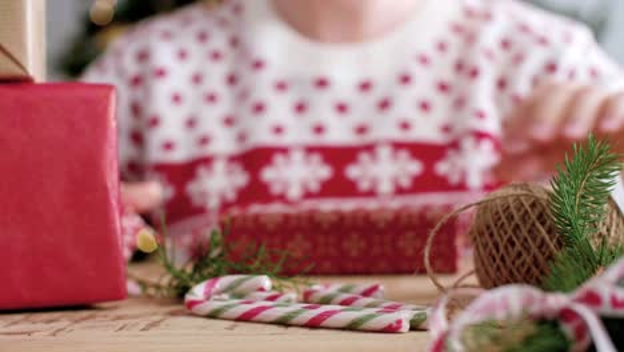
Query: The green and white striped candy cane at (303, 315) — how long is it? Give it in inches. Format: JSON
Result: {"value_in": 5.5}
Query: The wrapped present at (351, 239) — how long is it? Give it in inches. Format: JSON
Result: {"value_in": 7.7}
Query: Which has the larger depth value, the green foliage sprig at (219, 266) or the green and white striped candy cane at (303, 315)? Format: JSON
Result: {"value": "green foliage sprig"}
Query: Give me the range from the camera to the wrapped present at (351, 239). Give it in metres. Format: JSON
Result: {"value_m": 1.164}
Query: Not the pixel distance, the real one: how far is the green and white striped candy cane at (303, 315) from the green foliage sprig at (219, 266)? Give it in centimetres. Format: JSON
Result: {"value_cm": 18.4}
